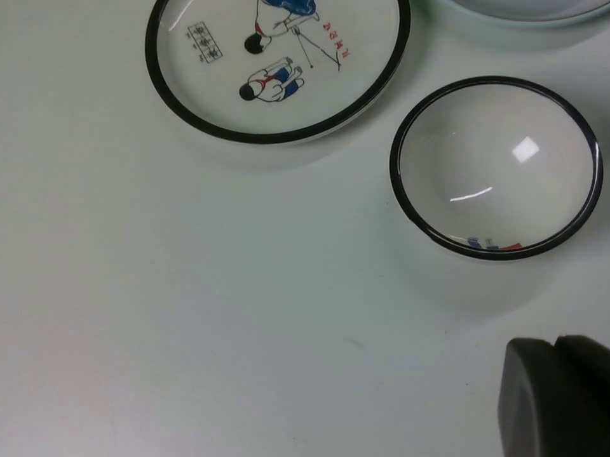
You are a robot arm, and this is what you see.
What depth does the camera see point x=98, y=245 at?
Approx. 0.402 m

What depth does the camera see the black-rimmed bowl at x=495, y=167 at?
Approx. 0.359 m

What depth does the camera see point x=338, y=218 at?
Approx. 0.381 m

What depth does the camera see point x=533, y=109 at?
Approx. 0.336 m

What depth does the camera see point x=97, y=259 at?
Approx. 0.398 m

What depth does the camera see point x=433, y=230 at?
Approx. 0.314 m

